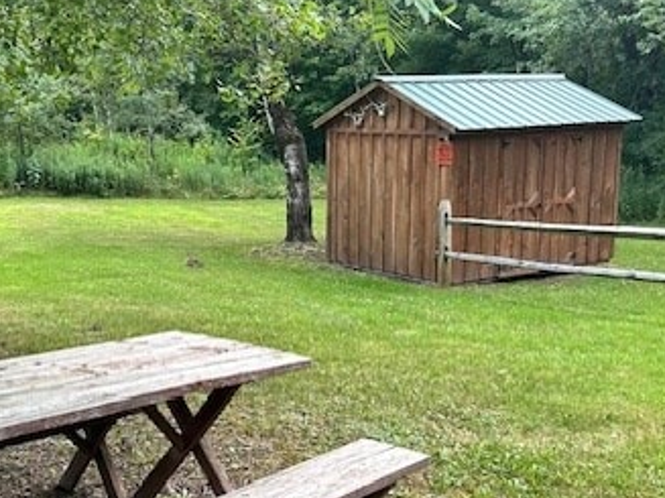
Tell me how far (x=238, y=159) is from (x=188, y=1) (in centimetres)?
1669

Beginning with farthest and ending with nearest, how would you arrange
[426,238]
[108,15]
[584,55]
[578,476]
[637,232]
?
[584,55], [426,238], [637,232], [108,15], [578,476]

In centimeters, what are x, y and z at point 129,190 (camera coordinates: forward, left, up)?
(2044, 413, 119)

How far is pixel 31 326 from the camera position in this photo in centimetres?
763

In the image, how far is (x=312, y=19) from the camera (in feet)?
17.9

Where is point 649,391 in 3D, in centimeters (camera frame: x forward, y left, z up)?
(612, -191, -86)

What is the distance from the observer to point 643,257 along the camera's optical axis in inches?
515

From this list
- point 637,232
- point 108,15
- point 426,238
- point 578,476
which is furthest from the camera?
point 426,238

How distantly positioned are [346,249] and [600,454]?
24.2ft

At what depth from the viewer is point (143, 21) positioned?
19.6ft

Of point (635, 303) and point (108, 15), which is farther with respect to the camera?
point (635, 303)

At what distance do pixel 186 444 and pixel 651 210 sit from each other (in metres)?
15.8

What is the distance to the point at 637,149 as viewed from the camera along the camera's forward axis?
19817mm

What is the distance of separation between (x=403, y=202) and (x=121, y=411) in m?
8.17

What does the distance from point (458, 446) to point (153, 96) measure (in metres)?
17.3

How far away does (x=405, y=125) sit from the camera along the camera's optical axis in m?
11.1

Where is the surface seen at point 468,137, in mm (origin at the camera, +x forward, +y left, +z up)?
(10706, -1414, 1158)

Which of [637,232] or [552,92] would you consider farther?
[552,92]

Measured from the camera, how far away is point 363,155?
11.8 metres

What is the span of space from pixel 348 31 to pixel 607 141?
332 cm

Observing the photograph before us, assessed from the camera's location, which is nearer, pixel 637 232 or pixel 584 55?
pixel 637 232

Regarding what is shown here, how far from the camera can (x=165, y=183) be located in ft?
68.1

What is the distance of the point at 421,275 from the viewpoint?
1110 cm
